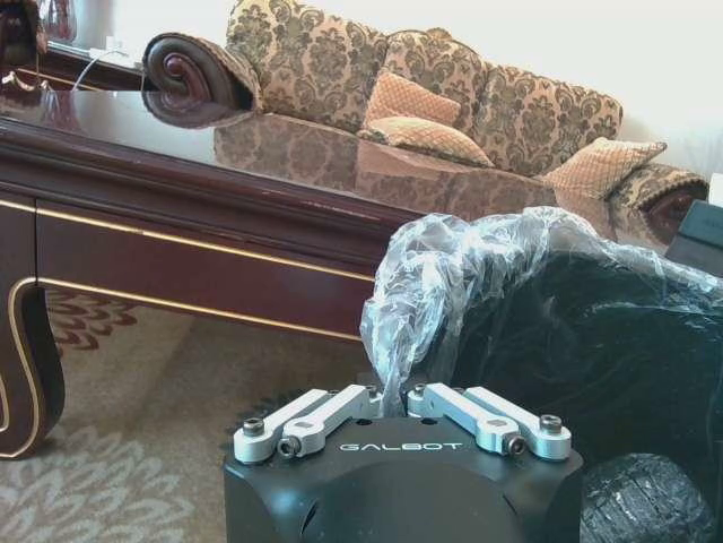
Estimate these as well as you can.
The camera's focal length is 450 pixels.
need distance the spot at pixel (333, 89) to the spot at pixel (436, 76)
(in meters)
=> 0.508
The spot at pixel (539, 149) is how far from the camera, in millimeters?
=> 2249
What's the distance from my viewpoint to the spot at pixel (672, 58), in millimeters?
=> 2453
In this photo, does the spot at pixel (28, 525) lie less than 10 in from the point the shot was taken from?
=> No
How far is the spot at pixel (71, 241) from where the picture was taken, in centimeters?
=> 53.9
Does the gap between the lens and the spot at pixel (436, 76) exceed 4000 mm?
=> No
